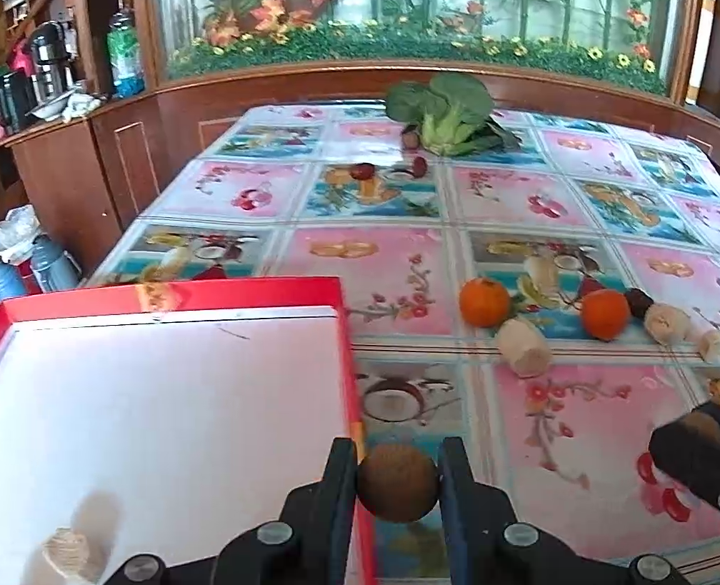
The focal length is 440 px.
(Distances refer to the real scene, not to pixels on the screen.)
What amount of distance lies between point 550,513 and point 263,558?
0.501 feet

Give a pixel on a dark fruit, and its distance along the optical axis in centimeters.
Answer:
[638,302], 26.5 centimeters

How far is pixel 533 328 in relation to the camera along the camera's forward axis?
232 millimetres

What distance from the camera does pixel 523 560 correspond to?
2.44 inches

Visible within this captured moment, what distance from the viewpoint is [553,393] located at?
0.223 metres

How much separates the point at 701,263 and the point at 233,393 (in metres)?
0.411

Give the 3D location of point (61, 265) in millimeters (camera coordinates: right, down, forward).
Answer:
(-1073, -128, 1313)

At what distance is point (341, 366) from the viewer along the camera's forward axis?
236 millimetres

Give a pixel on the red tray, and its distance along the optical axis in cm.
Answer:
[280,395], 22.3 cm

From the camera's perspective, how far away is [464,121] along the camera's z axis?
473 millimetres

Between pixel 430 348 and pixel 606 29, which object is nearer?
pixel 430 348

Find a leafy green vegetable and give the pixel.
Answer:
(448, 117)

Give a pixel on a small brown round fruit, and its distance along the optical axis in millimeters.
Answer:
[397,481], 100 millimeters

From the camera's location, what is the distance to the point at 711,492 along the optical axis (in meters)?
0.089

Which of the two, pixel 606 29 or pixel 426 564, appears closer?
pixel 426 564

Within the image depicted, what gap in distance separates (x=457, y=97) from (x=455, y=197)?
0.476ft

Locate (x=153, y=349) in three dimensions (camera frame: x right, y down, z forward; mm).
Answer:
(-127, 32, 247)

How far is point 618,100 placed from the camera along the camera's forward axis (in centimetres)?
115.5

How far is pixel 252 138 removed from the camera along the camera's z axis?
55.9 cm

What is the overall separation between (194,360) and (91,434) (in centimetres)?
7.6

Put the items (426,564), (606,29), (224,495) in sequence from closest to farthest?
(426,564), (224,495), (606,29)
